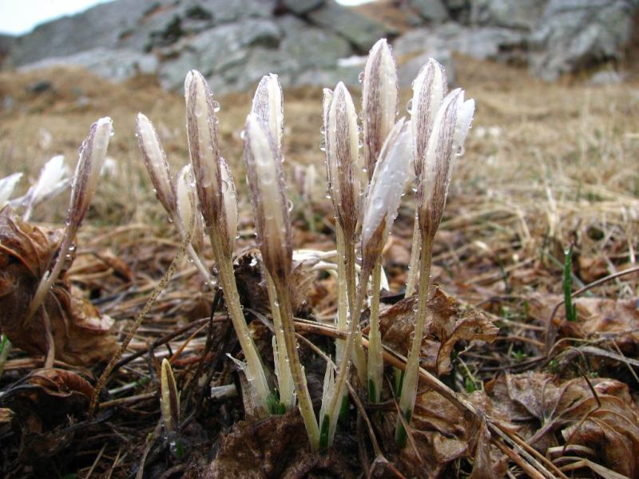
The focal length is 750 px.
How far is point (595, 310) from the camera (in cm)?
24.2
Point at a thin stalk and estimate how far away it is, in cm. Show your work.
Location: (414, 345)
Endpoints: (400, 445), (430, 238)
Span in pixels = √((430 - 400)² + (445 - 238)²) = 209 px
Actual span ≈ 4.5 cm
Distance = focal length · actual span / span in pixels = 750 · 4.5 / 209 = 16.1 cm
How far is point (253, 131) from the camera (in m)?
0.139
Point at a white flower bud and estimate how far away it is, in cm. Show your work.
Location: (378, 100)
Endpoints: (370, 177), (384, 38)
Span in pixels = √((384 - 370)² + (177 - 38)²) = 140 px
Actual span ≈ 3.0 cm
Distance = focal length · actual span / span in pixels = 750 · 3.0 / 140 = 16.1 cm
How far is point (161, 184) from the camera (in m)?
0.173
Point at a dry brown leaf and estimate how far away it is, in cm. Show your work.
Location: (438, 326)
Endpoints: (379, 327), (498, 329)
Span in pixels = √((498 - 379)² + (329 - 327)²) = 119 px
Actual span ≈ 2.8 cm
Distance = focal length · actual span / span in pixels = 750 · 2.8 / 119 = 17.6 cm
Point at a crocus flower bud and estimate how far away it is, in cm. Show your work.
Location: (207, 156)
Endpoints: (192, 70), (224, 254)
Span in pixels = √((224 - 192)² + (254 - 70)²) = 187 px
Actual span ≈ 3.8 cm
Distance = focal length · actual span / span in pixels = 750 · 3.8 / 187 = 15.2 cm
